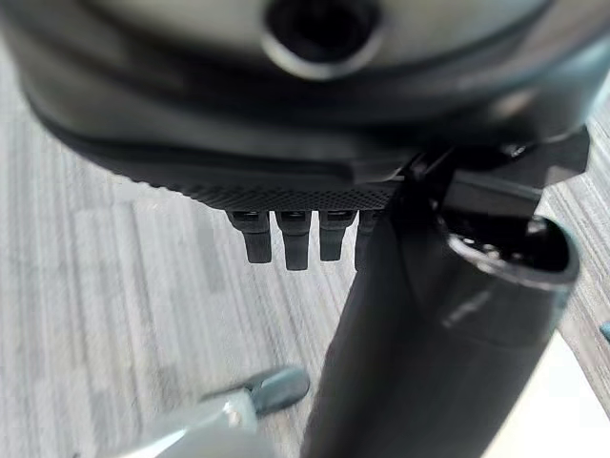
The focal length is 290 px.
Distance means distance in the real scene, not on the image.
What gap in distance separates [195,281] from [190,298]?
0.029 m

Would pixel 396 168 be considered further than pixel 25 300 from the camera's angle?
No

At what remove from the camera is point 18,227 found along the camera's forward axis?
0.477m

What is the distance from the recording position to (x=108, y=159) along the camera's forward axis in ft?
0.210

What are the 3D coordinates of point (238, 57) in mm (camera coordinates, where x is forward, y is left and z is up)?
(46, 13, 29)

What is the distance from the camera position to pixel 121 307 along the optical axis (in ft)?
1.588

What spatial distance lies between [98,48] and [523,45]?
0.065m

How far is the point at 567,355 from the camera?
56.6 cm

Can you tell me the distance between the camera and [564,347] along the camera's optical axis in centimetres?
57.4

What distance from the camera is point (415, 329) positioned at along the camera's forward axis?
5.7cm

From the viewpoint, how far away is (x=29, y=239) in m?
0.477

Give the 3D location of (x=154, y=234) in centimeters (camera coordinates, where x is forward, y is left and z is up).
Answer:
(52.5, 29.7, 1.1)

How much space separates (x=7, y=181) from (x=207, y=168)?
2.189 feet

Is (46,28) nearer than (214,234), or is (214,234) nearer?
(46,28)

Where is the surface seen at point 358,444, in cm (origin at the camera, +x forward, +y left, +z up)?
(7.1, -1.0, -5.0)

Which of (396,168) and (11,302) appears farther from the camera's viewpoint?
(11,302)

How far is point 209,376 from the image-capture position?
48.6 centimetres

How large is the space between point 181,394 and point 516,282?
1.797ft

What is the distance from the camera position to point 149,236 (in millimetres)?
522

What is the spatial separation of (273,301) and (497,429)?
0.499 meters

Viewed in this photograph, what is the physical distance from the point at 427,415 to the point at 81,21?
9.5 cm
